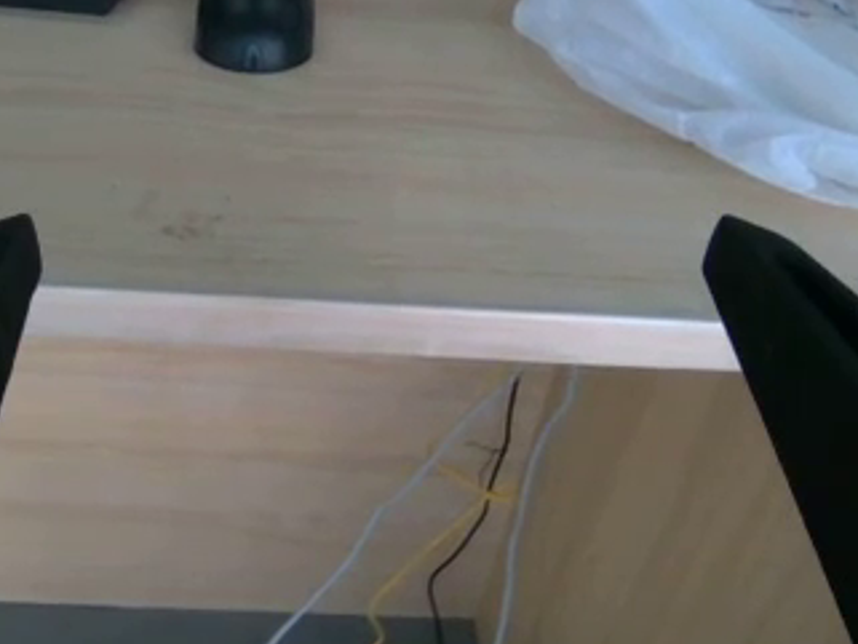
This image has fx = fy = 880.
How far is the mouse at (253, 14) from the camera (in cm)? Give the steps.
Actual span ≈ 4.6 cm
Opposite edges: (199, 14), (314, 14)
Span in pixels = 314 - 199 = 115 px
Distance from the camera = focal length * actual span / span in pixels = 880 * 4.6 / 115 = 35.2 cm
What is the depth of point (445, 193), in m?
0.28
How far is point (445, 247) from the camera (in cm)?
25.9
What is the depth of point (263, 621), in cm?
104.9
